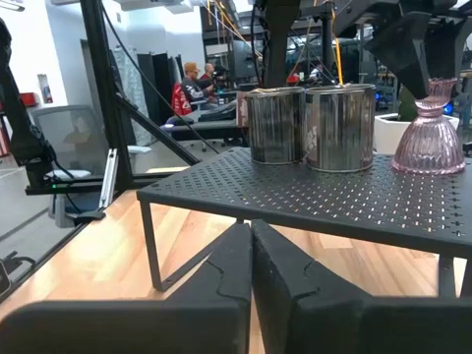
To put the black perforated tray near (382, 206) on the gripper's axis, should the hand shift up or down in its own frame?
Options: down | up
down
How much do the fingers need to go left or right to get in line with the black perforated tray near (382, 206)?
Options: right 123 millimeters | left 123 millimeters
right 123 millimeters
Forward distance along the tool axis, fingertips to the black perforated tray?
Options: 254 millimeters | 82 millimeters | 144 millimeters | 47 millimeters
144 millimeters
